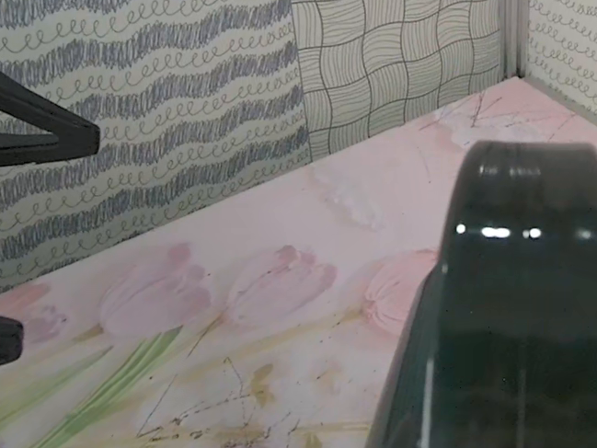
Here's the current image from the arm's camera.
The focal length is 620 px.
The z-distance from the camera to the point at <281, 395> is 56.3 cm.
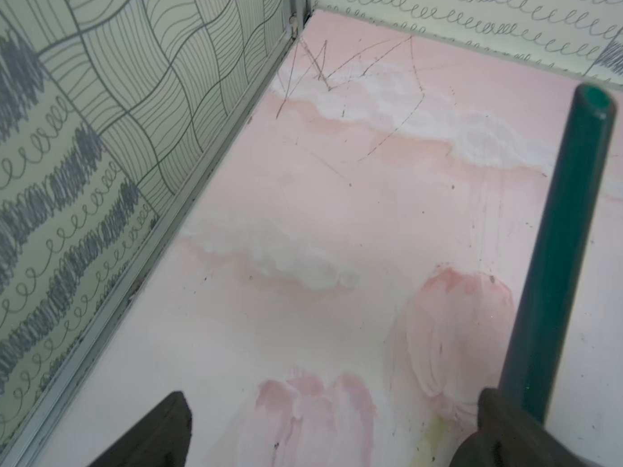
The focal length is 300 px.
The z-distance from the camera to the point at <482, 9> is 35.7 cm.
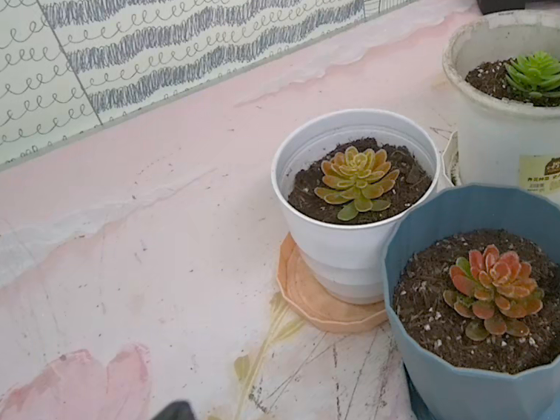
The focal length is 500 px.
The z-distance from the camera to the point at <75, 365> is 48.8 cm.
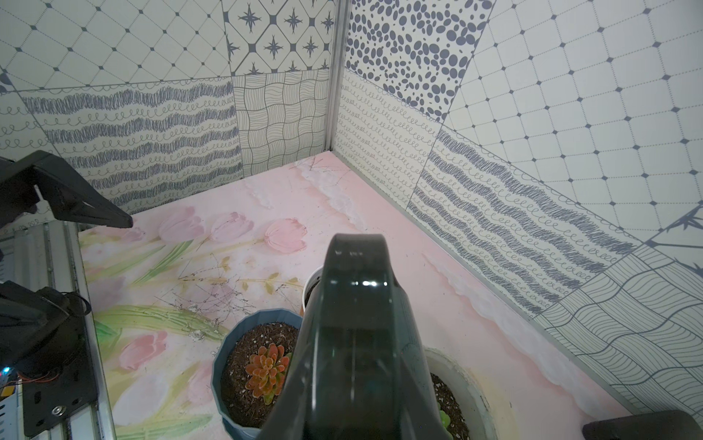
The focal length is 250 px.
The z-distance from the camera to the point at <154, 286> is 49.0 cm.
